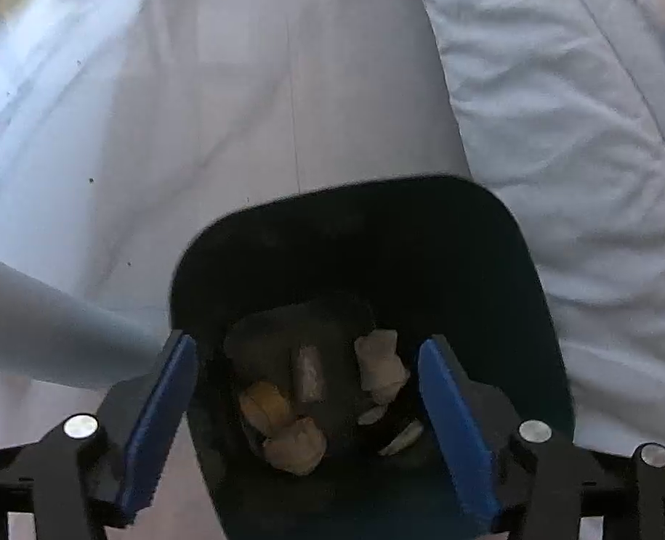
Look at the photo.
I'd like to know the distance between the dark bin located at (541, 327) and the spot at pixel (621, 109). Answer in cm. 14.7
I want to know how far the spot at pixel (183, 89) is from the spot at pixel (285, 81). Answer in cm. 14.5
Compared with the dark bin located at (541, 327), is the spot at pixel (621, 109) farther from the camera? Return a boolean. False
